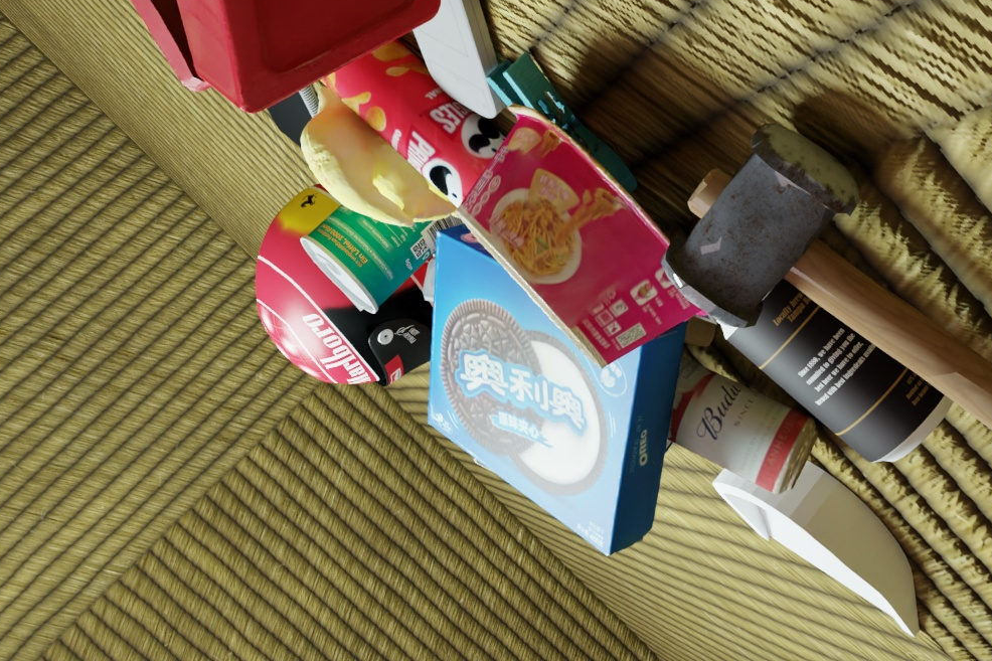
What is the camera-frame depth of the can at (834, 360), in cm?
54.2
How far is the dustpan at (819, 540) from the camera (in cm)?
88.7
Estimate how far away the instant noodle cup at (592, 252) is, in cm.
58.7
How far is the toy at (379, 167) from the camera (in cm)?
80.2
